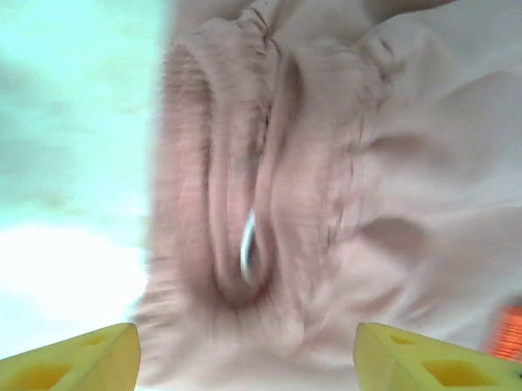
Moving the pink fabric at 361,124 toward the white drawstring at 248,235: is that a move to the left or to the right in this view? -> left
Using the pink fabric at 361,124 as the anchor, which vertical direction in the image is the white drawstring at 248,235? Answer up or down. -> down
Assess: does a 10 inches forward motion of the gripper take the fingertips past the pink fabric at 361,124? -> yes
